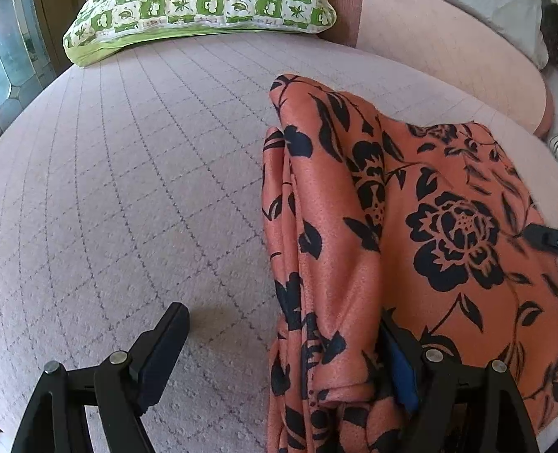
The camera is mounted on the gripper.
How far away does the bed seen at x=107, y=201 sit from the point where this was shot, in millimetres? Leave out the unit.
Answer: 149
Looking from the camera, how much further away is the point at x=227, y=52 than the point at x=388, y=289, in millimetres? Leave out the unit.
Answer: 188
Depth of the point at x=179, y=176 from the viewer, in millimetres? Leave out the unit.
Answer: 165
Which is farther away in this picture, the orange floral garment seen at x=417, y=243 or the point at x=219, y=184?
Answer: point at x=219, y=184
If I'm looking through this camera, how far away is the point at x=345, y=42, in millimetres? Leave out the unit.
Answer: 440
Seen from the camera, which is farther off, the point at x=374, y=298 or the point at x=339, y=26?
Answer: point at x=339, y=26
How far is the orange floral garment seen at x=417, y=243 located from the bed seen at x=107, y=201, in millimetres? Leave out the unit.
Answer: 201
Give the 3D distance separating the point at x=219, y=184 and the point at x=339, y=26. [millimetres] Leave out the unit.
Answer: 517
